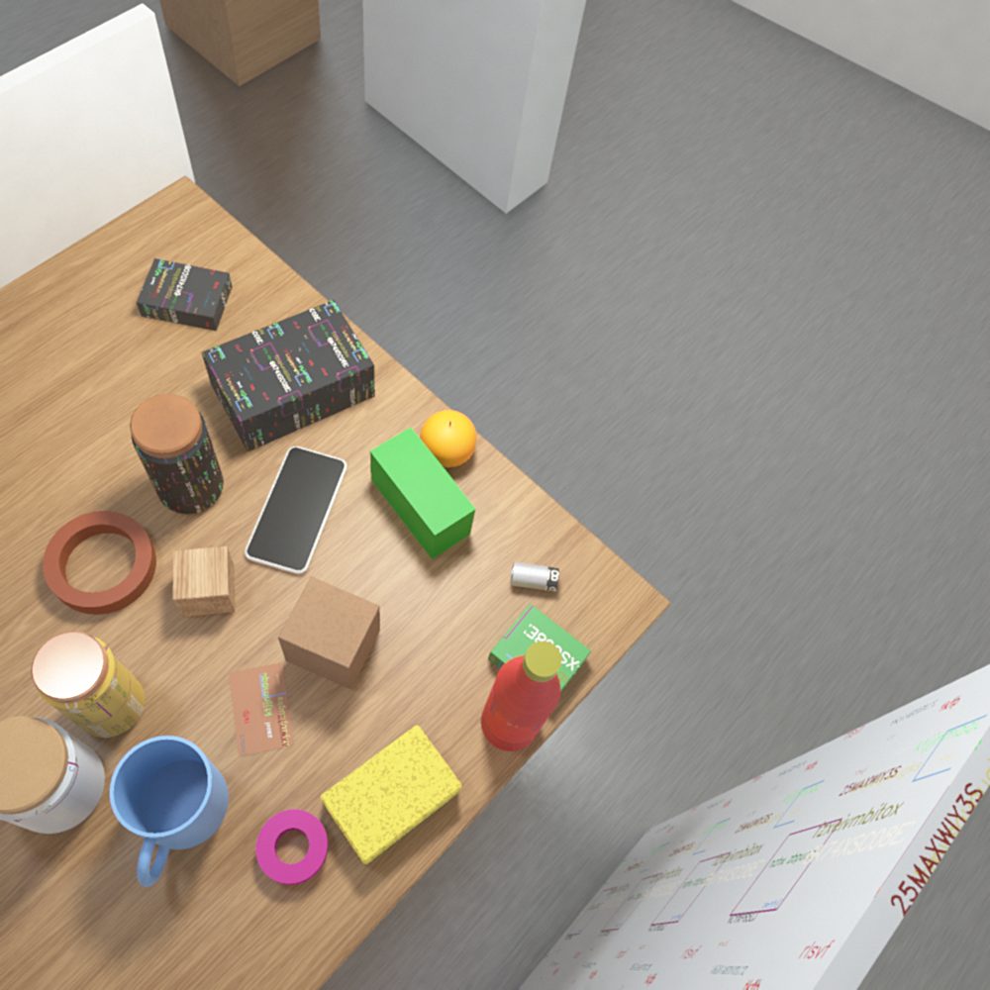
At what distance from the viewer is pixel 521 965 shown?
1606 mm

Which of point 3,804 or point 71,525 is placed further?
point 71,525

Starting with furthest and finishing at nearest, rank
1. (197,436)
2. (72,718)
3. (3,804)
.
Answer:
(197,436) > (72,718) > (3,804)

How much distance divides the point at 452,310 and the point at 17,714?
1.456m

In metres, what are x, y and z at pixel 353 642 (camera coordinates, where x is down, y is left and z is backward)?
(0.142, 0.136, -0.914)

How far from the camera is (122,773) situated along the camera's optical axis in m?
0.833

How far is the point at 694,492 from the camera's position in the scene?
6.700ft

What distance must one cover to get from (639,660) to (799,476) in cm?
57.7

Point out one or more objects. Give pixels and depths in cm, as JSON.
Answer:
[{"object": "mug", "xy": [167, 799], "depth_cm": 90.7}, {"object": "bottle", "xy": [523, 697], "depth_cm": 81.9}]

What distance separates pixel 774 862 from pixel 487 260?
5.531ft

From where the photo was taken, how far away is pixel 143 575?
0.980 m

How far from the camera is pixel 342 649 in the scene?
910mm

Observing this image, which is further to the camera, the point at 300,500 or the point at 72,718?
the point at 300,500

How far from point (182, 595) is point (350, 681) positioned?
188 mm

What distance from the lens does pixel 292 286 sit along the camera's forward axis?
118.7 cm

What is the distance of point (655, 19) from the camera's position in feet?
8.870

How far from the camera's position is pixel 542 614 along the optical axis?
1003 millimetres

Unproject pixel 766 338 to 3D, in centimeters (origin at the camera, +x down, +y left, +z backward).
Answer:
(-37.1, -64.3, -224.6)
